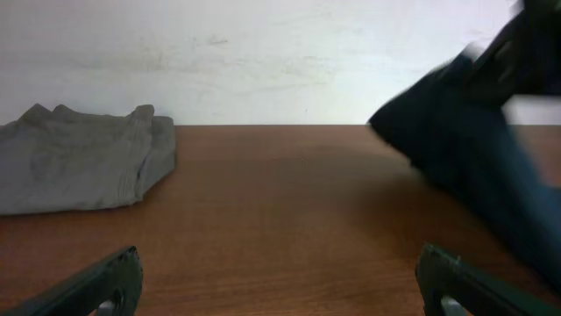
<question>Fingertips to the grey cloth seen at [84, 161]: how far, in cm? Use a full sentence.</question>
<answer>The gap between the jaw tips and the grey cloth seen at [84, 161] is about 43.2 cm.</answer>
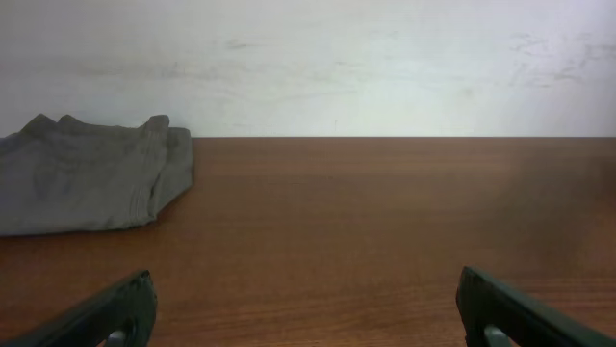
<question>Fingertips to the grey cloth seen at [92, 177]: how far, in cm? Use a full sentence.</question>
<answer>The gap between the jaw tips and the grey cloth seen at [92, 177] is about 43.2 cm.</answer>
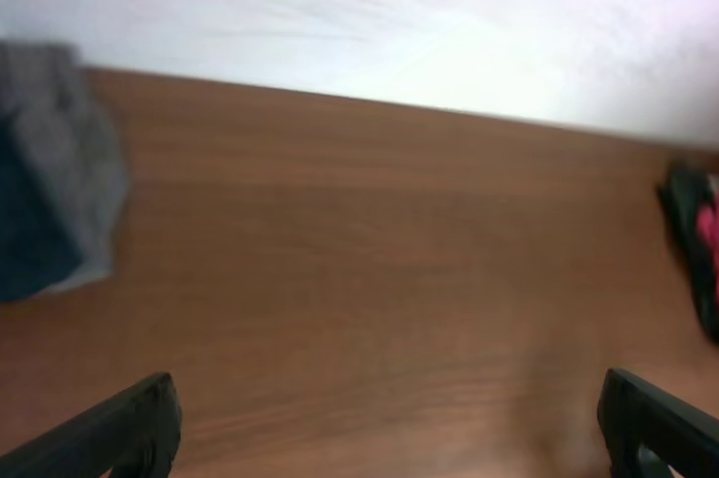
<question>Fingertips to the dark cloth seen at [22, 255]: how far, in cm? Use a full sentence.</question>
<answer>The gap between the jaw tips and the dark cloth seen at [22, 255] is about 36.5 cm.</answer>
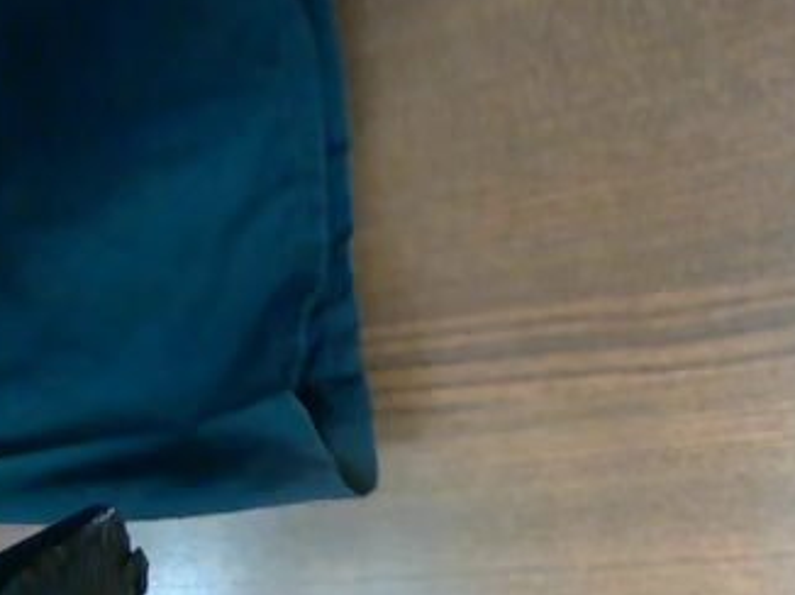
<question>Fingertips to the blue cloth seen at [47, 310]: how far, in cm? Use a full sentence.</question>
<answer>The gap between the jaw tips and the blue cloth seen at [47, 310] is about 32.9 cm.</answer>
